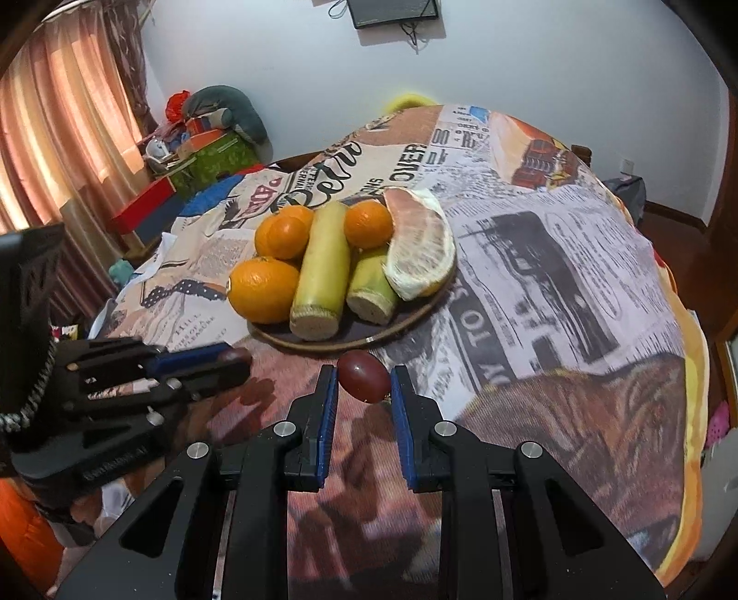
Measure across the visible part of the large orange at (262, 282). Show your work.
Actual span ≈ 4.9 cm
Opposite edges: (252, 322), (269, 257)
Span in pixels = √((269 - 252)² + (322 - 257)²) = 67 px
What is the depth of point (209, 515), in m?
0.050
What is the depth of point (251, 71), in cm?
112.1
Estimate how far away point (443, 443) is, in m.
0.072
